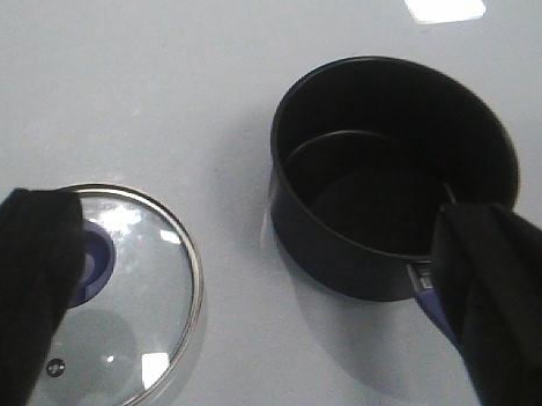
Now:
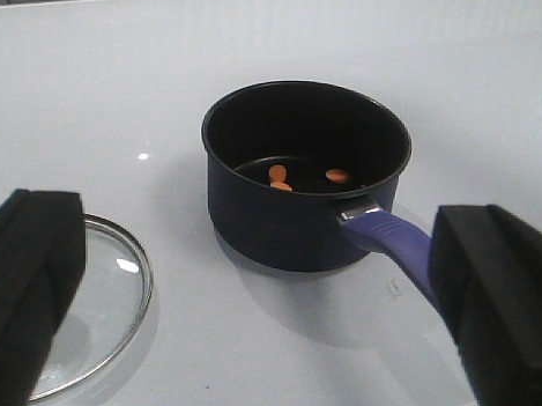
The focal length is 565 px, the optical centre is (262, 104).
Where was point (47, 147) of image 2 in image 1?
[101, 83]
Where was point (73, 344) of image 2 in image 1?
[119, 349]
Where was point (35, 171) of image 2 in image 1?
[87, 116]
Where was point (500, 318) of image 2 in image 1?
on the gripper
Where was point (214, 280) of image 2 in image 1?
[267, 290]
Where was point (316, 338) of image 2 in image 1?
[367, 383]
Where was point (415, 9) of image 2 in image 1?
out of view
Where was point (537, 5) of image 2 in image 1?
out of view
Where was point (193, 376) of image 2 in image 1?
out of view
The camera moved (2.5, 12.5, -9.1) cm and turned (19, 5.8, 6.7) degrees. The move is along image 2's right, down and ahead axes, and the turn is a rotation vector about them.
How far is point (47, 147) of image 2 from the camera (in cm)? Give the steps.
Match in image 1: (101, 83)
Lens distortion: small
Corrected for the turn = (101, 83) rotated by (-19, -5.8, -6.7) degrees = (37, 303)
Shift in y = 303 - 147 = 156 px
Pixels from centre = 303 - 104 = 199 px
Depth = (focal length · move down - pixels from centre · move ahead) / shift = (565 · 12.5 - 199 · (-9.1)) / 156 = (7062.5 - (-1810.9)) / 156 = 8873.4 / 156 = 56.9 cm
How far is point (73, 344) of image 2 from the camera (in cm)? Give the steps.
Match in image 1: (119, 349)
Lens distortion: small
Corrected for the turn = (119, 349) rotated by (-19, -5.8, -6.7) degrees = (62, 661)
Shift in y = 661 - 344 = 317 px
Pixels from centre = 661 - 104 = 557 px
Depth = (focal length · move down - pixels from centre · move ahead) / shift = (565 · 12.5 - 557 · (-9.1)) / 317 = (7062.5 - (-5068.7)) / 317 = 12131.2 / 317 = 38.3 cm
